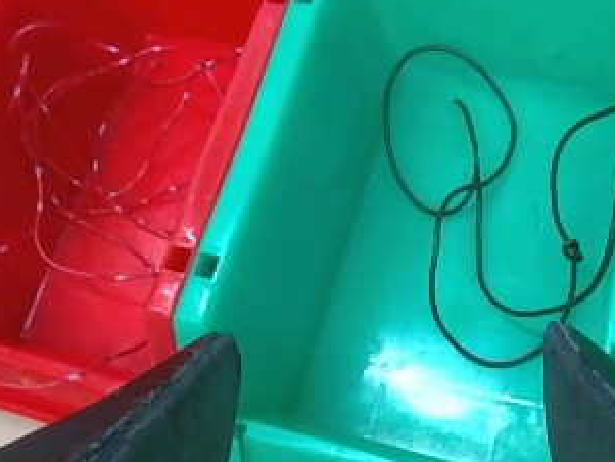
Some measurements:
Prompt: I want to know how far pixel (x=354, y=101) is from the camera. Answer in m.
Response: Relative to the camera, pixel (x=354, y=101) sits at a depth of 0.273 m.

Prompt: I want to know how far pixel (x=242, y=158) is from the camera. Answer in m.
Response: Relative to the camera, pixel (x=242, y=158) sits at a depth of 0.232 m.

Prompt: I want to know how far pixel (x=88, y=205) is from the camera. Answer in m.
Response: Relative to the camera, pixel (x=88, y=205) sits at a depth of 0.339 m.

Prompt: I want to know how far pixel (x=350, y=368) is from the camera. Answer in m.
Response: Relative to the camera, pixel (x=350, y=368) sits at a depth of 0.278 m.

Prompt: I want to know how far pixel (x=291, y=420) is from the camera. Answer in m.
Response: Relative to the camera, pixel (x=291, y=420) sits at a depth of 0.278 m.

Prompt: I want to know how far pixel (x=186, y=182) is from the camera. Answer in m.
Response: Relative to the camera, pixel (x=186, y=182) sits at a depth of 0.328 m.

